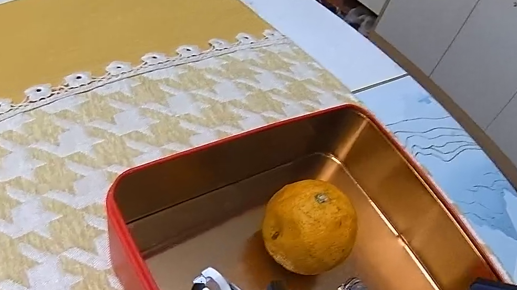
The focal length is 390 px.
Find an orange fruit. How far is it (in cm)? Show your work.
Location: (310, 224)
Edges: (261, 227), (357, 227)
Size in the image = 357 - 261 = 96 px
Actual size: about 5.2 cm
Distance = focal length * actual size / size in the image = 390 * 5.2 / 96 = 21.1 cm
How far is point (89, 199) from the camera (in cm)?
23.7
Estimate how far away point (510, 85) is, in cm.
146.7
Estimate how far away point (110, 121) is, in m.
0.276
